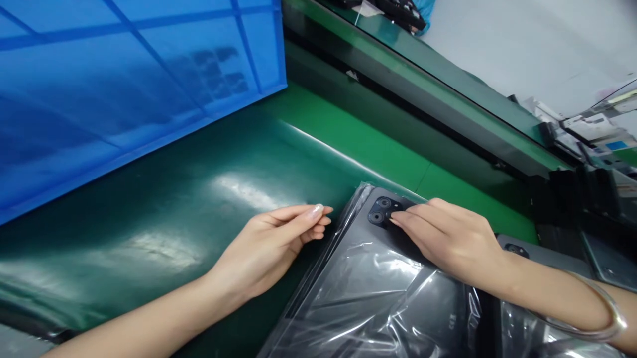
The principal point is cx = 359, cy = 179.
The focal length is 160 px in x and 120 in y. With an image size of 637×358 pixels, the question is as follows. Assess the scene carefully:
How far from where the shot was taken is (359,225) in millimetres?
169

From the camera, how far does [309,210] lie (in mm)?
155

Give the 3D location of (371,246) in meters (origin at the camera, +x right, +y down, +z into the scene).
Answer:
(0.012, 0.091, 0.162)

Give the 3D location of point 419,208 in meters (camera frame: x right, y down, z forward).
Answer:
(0.056, 0.037, 0.148)

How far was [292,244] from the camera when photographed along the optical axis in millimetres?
171

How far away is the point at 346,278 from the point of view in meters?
0.145

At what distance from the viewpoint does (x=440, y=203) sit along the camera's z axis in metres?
0.152

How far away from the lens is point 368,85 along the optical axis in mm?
449

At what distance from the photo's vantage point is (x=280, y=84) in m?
0.301

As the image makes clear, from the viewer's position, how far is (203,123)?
235 mm

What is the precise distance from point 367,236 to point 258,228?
0.105 metres

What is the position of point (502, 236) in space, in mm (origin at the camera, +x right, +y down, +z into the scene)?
(170, 90, 187)

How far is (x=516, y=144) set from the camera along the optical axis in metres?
0.608
